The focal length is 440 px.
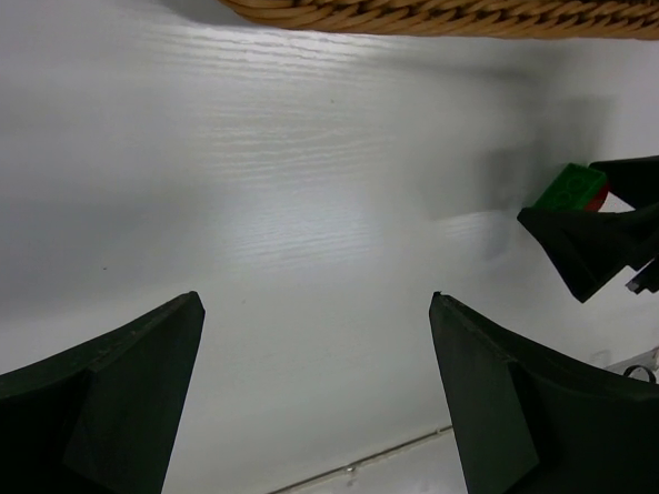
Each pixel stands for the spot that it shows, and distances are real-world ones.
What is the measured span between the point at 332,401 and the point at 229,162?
0.212 m

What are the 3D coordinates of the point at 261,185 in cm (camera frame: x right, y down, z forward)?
(-3.8, -3.5, 24.8)

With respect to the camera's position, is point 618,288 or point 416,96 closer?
point 416,96

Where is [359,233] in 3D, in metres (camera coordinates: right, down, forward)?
(0.020, -0.009, 0.292)

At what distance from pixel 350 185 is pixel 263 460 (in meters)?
0.228

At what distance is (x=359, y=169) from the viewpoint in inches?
10.68

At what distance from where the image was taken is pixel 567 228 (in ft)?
0.999

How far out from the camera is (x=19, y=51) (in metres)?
0.178

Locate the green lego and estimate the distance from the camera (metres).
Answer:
(569, 187), 0.348 metres

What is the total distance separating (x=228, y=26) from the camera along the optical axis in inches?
8.14

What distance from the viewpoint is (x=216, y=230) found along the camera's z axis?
247mm

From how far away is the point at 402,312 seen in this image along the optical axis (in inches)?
13.45

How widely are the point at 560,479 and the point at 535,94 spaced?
303mm

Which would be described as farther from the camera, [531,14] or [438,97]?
[438,97]

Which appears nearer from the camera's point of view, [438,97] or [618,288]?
[438,97]

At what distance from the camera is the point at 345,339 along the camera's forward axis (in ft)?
1.072

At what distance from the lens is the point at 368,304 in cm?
32.2

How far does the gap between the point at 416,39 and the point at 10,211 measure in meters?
0.229
